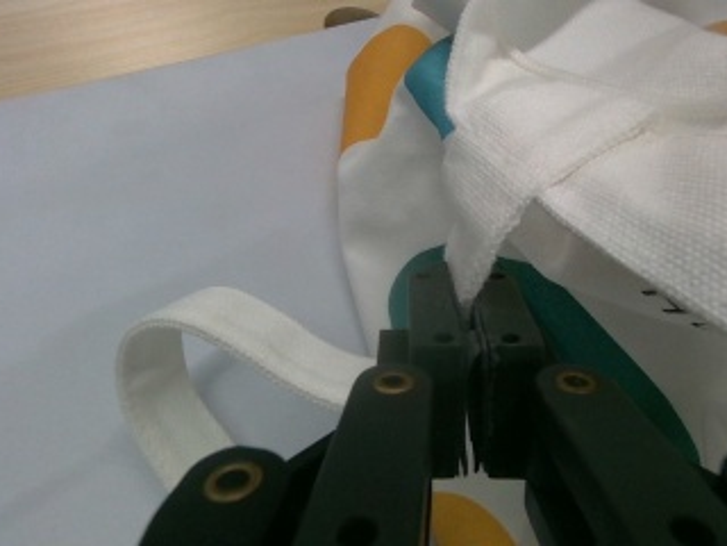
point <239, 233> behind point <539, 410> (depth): 15 centimetres
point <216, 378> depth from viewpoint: 18 centimetres
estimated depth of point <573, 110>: 9 centimetres
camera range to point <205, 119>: 24 centimetres
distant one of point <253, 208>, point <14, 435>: Point <253, 208>
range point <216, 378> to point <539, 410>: 14 centimetres
